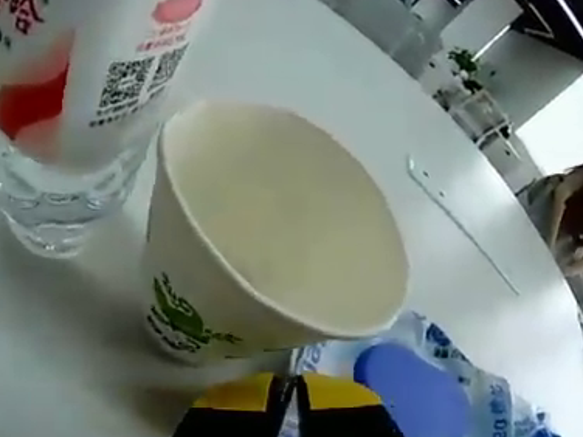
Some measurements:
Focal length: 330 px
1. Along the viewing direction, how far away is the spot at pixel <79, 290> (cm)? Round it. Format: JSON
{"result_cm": 10}
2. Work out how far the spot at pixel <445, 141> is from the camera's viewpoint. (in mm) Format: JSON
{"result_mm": 589}
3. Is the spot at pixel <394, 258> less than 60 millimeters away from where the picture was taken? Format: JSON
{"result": false}
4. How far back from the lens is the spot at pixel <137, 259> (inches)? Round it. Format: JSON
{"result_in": 5}
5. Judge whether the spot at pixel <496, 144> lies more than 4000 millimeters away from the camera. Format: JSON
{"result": false}
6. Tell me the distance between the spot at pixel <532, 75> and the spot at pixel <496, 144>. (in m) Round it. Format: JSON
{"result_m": 2.09}
